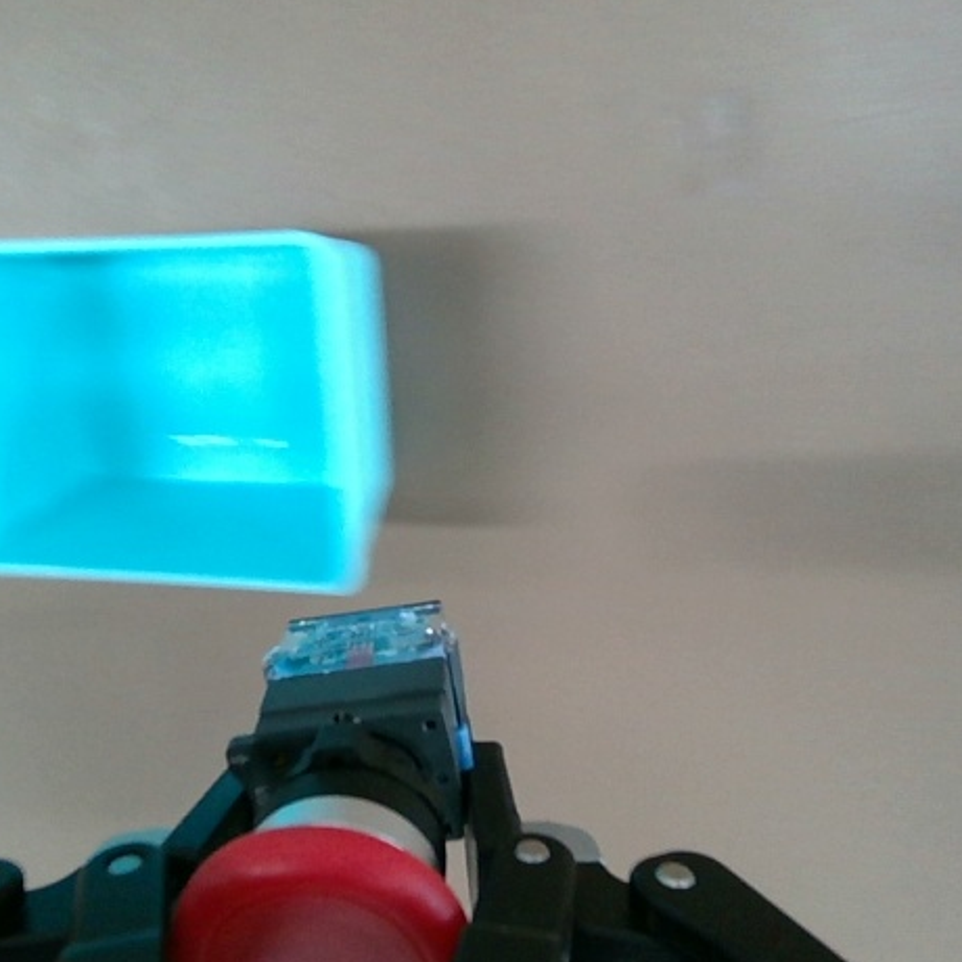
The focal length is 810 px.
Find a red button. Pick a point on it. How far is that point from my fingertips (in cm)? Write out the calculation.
Where the fingertips would meet: at (367, 788), depth ≈ 16.4 cm
Red button: at (289, 900), depth ≈ 10.0 cm
Ahead = object depth - fingertip depth = 10.0 - 16.4 = -6.4 cm
Right of the fingertips ≈ -0.6 cm
Down from the fingertips ≈ -1.0 cm
Straight-line distance = √(ahead² + right² + down²) = √((-6.4)² + (-0.6)² + (-1.0)²) = 6.5 cm
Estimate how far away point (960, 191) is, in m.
0.245
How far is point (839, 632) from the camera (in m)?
0.303
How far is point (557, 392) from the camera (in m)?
0.289
